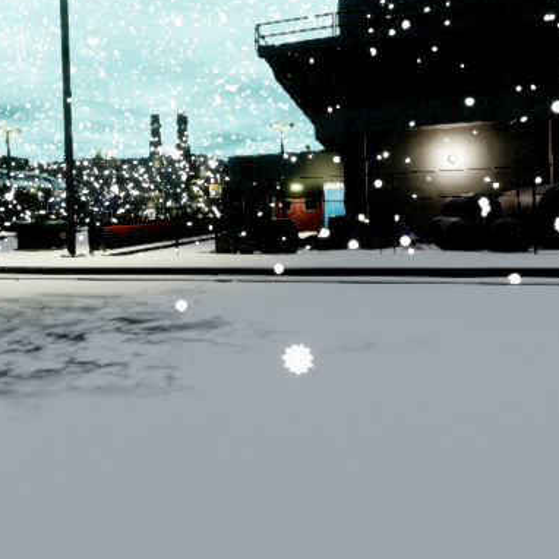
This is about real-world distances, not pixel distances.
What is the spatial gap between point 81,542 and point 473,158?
20.5 m

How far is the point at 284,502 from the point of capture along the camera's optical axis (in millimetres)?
2519

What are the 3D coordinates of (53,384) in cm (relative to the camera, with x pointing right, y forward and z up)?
(-201, 415, -90)

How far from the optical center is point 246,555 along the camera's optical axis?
7.07 feet

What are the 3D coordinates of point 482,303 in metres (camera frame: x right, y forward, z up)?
(2.97, 7.34, -0.29)

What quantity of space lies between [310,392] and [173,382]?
1189 millimetres

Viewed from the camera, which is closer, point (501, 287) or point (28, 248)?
point (501, 287)

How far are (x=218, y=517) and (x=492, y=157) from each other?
20232 mm

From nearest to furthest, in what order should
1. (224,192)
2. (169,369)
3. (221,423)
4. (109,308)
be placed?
(221,423)
(169,369)
(109,308)
(224,192)

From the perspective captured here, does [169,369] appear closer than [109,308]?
Yes

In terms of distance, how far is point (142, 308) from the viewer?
24.4ft

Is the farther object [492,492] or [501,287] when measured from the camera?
[501,287]

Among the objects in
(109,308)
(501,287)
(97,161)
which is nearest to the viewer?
(109,308)

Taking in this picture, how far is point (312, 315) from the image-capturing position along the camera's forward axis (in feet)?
22.1

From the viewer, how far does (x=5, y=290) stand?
9.56 metres

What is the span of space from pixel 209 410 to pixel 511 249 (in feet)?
42.3

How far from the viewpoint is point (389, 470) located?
2842 millimetres

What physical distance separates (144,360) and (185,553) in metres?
2.80

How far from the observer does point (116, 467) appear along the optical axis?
9.34 ft

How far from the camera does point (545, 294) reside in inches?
315

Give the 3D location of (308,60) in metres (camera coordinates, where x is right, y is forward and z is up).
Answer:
(1.24, 19.44, 9.59)

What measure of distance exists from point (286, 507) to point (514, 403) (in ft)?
6.92

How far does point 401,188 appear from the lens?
66.8 feet
